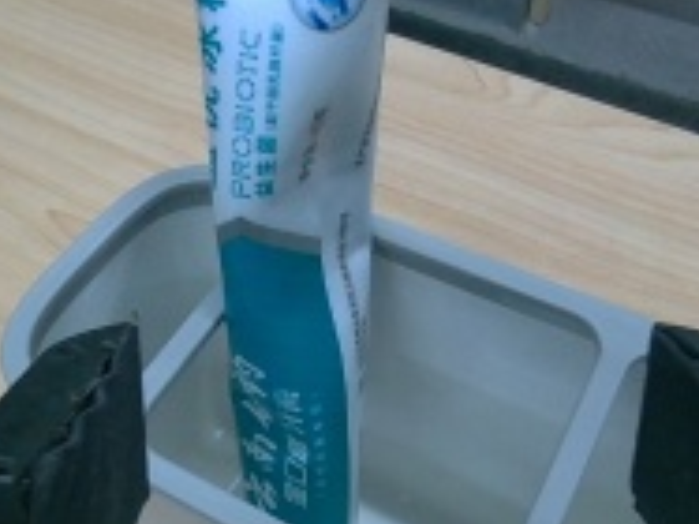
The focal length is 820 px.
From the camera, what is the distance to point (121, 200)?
0.187 meters

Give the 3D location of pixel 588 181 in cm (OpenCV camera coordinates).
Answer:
(10.2, -3.4, 35.5)

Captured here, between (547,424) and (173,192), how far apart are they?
4.08 inches

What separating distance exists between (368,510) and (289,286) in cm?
12.4

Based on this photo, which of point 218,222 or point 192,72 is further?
point 192,72

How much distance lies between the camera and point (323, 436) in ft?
0.580

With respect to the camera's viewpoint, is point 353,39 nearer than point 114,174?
Yes

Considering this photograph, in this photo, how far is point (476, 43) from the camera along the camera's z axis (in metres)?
1.421

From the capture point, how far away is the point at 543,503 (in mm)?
140

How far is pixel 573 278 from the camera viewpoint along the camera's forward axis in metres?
0.321

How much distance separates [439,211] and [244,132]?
21.3 cm

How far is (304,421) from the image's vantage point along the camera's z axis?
0.571 ft

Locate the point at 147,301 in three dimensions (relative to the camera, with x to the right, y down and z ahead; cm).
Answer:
(-5.1, 1.0, 20.4)

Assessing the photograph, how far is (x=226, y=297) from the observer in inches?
6.50

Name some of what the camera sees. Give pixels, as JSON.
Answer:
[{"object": "grey-white holder", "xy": [633, 342]}]

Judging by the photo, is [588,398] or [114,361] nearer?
[114,361]

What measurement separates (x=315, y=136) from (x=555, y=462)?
7.2cm

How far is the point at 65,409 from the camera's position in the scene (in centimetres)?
7.6
